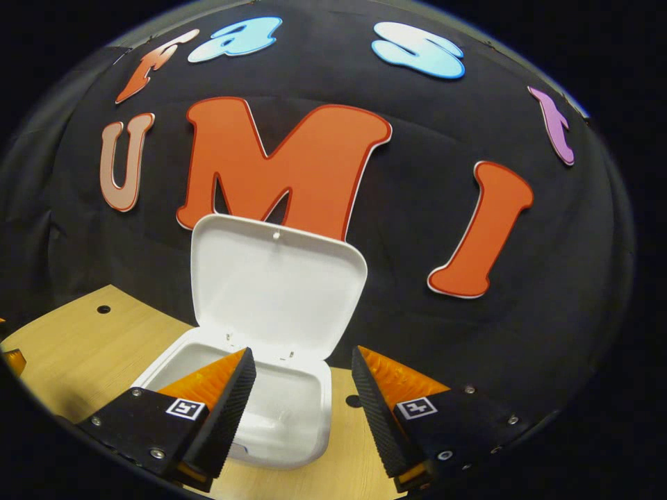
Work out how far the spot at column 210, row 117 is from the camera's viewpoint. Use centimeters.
Close to 27.7 cm.

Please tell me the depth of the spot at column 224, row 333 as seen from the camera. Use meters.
Depth: 0.257 m.

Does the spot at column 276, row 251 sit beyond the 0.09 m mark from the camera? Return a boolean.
true

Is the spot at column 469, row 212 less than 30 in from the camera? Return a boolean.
true

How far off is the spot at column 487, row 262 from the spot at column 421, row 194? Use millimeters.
That's roughly 204 mm.

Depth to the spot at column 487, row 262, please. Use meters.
Approximately 0.355 m.

